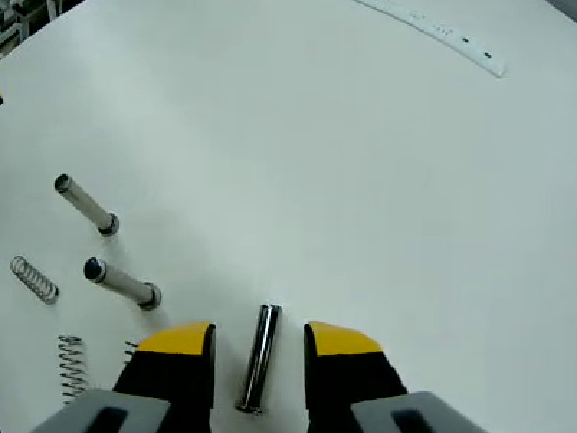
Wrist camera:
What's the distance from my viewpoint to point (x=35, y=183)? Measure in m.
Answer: It's about 0.208 metres away.
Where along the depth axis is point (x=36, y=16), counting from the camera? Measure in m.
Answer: 1.145 metres.
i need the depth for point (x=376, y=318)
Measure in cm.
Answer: 15.7 centimetres or so.
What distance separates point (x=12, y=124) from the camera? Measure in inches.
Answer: Looks like 10.0 inches.
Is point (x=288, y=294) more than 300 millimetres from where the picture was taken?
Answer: nope
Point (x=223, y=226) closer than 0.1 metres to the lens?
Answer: nope
